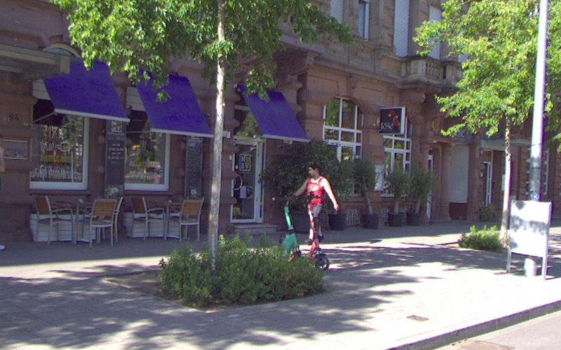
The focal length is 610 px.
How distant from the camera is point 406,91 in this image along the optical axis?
2112 cm

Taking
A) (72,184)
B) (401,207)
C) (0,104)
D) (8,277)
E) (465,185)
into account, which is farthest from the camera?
(465,185)

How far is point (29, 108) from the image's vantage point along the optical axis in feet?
36.1

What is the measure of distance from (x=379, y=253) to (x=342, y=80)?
6.96 m

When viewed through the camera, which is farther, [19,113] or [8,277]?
[19,113]

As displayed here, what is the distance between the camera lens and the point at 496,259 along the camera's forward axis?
41.5 ft

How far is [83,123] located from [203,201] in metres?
2.95

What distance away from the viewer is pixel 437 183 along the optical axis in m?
21.2

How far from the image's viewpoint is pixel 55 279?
294 inches

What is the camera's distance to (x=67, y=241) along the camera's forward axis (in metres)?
11.1

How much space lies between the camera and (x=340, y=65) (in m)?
17.6

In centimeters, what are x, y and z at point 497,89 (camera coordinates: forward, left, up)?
(1457, -477, 183)

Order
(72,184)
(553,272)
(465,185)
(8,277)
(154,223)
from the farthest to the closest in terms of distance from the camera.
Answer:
(465,185) → (154,223) → (72,184) → (553,272) → (8,277)

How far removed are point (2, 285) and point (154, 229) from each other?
20.8ft

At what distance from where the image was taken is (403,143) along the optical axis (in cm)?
2277

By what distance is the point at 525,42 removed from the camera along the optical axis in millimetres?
14305

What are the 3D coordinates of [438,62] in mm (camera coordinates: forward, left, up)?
(21661, -5221, 3631)

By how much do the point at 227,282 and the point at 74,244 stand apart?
4.63 meters

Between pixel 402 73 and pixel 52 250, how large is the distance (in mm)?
14512

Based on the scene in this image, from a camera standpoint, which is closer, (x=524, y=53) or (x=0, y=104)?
(x=0, y=104)

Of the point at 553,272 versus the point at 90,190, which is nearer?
the point at 553,272

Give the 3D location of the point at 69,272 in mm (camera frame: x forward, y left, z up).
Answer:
(7942, 2853, -1274)

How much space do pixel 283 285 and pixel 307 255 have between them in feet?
8.04
